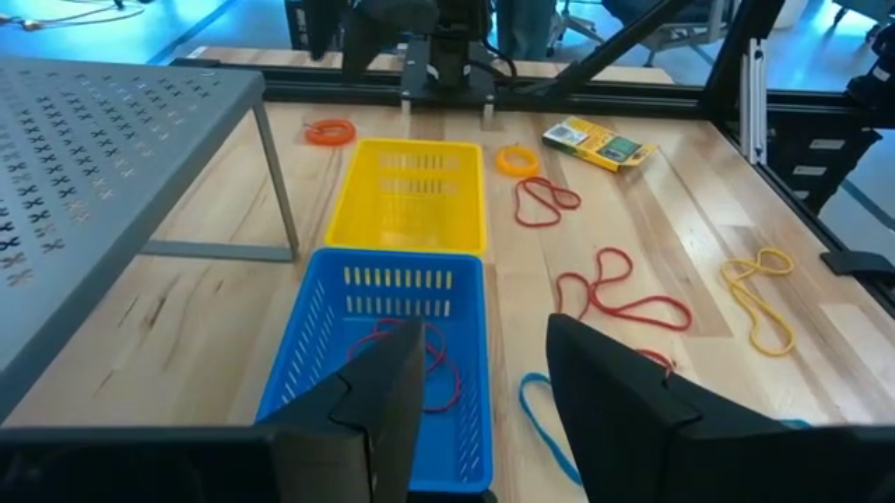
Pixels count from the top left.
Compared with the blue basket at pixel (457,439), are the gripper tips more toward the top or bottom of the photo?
The gripper tips are nearer the top of the photo than the blue basket at pixel (457,439).
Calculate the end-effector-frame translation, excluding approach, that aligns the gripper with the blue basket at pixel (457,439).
Move 6 mm to the left and 138 mm down.
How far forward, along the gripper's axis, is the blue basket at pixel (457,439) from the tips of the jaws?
It's 118 mm.
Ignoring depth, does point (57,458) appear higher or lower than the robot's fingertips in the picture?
In the picture, point (57,458) appears lower than the robot's fingertips.
